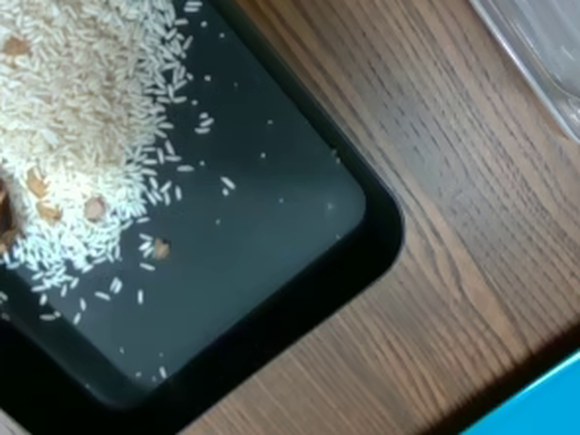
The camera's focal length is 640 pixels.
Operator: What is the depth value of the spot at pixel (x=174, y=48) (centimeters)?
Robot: about 27.0 cm
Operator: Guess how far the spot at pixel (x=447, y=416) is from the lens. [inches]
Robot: about 12.7 in
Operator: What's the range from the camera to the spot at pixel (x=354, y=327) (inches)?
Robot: about 12.2 in
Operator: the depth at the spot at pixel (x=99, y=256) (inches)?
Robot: about 11.6 in
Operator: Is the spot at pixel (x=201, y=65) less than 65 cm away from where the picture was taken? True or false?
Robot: true
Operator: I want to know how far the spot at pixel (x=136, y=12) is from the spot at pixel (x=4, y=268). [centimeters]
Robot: about 12.9 cm
